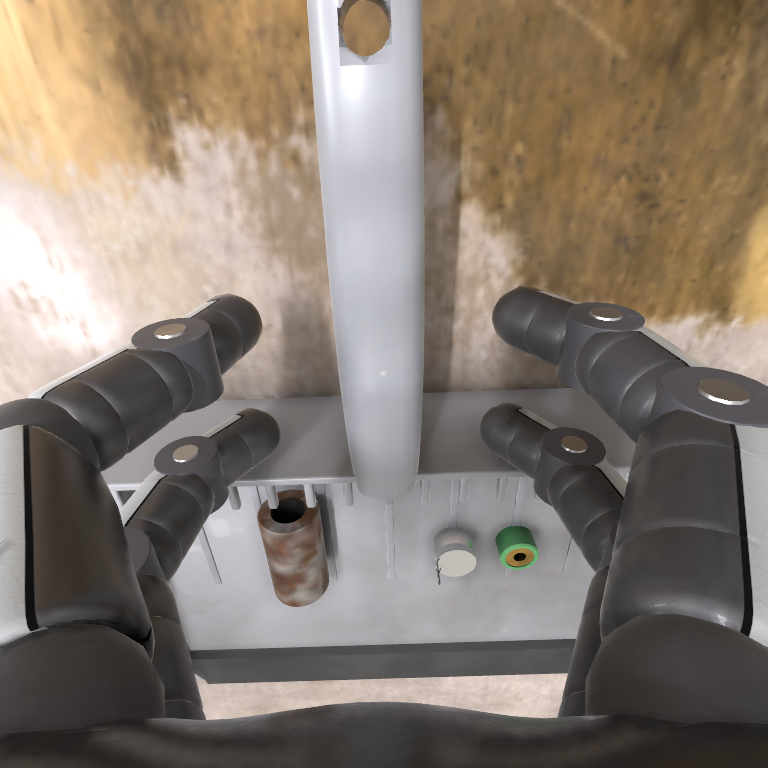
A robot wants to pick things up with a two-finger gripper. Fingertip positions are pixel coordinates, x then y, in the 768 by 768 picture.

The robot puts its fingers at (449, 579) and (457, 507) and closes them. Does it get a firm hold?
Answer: Yes

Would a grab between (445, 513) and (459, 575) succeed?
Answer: Yes

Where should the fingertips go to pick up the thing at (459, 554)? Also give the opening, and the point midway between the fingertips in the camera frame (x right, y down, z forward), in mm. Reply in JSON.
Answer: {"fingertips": [[409, 551], [495, 539]], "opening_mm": 41, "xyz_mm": [33, 77, 223]}

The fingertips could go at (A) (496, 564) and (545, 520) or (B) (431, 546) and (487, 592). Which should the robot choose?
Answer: A

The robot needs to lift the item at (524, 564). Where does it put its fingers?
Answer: [[479, 580], [552, 494]]

